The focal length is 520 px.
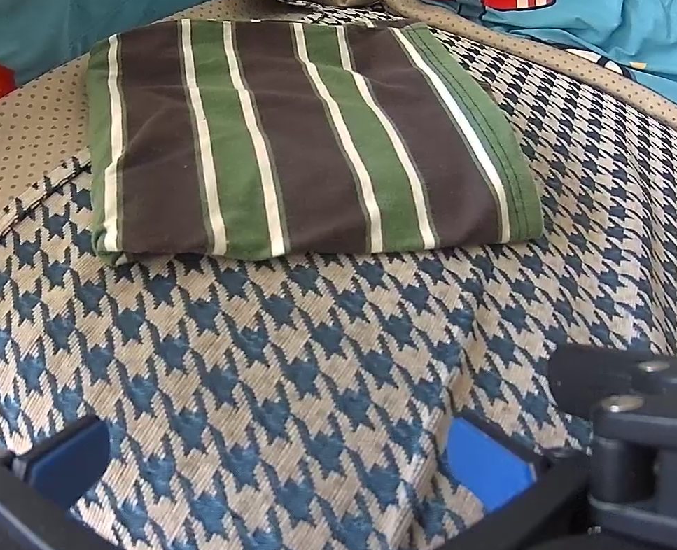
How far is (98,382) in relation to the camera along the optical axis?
0.193m

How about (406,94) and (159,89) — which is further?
(406,94)

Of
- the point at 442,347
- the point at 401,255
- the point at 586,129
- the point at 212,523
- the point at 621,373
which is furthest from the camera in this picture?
the point at 586,129

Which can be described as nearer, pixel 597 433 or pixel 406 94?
pixel 597 433

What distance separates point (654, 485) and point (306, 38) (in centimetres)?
33.9

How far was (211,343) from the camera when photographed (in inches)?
8.21

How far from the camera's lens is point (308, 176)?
261mm

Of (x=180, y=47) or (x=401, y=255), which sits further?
(x=180, y=47)

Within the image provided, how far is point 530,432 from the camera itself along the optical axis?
0.203 metres

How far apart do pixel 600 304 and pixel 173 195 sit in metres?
0.233

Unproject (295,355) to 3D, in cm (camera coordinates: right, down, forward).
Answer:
(-1.7, 3.3, 21.3)

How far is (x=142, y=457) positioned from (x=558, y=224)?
0.268 m

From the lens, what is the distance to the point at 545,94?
1.357 feet

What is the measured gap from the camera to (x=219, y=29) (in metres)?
0.319

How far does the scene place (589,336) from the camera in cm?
24.7

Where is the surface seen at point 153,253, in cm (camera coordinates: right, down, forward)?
(-8.6, -1.0, 23.3)

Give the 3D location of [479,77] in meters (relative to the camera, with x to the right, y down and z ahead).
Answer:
(0.122, -0.168, 0.411)

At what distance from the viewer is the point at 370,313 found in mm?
233

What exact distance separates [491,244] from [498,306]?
1.75 inches

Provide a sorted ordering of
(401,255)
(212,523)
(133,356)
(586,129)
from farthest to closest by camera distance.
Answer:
(586,129) > (401,255) > (133,356) > (212,523)

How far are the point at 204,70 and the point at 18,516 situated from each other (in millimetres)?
305

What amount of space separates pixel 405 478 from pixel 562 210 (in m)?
0.215

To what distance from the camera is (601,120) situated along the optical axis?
0.393 meters
